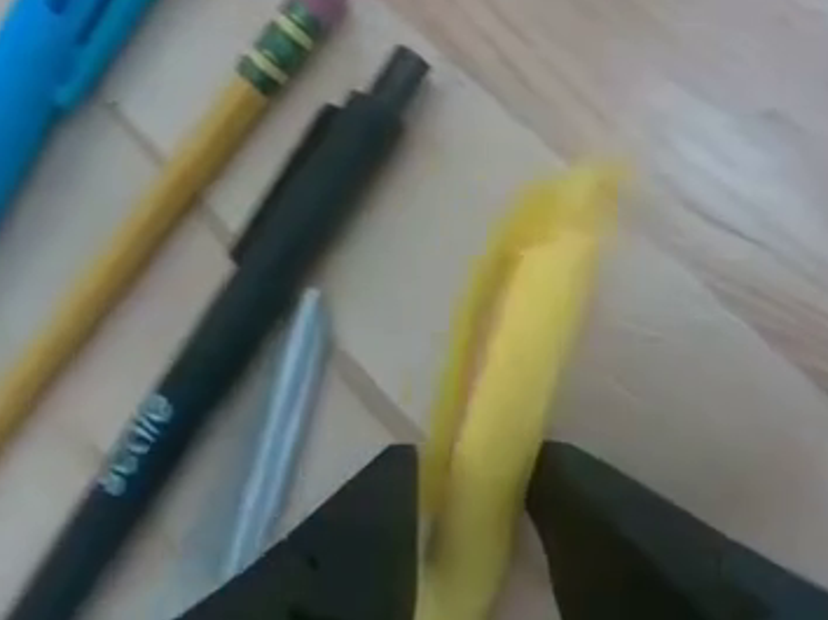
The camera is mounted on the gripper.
How far left or right, up or down, and forward or back must the fingertips move to reach the yellow marker at column 499, row 424 in centimeters?
=> Right: 0.2 cm; up: 0.8 cm; back: 0.1 cm
